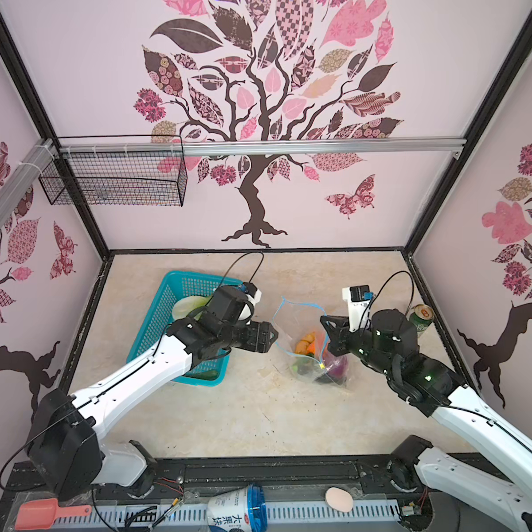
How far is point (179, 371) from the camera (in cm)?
53.9
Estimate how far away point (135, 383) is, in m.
0.474
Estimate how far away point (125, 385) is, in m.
0.468
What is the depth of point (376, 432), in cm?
82.8
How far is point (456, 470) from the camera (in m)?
0.585
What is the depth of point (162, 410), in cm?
87.3
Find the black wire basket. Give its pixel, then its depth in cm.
(85, 170), 96.5 cm
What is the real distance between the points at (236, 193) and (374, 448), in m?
0.858
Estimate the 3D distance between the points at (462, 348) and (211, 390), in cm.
78.8
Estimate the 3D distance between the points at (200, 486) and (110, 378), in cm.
45.2
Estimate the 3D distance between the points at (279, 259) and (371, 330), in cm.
67.2
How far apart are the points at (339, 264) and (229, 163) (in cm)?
53.8
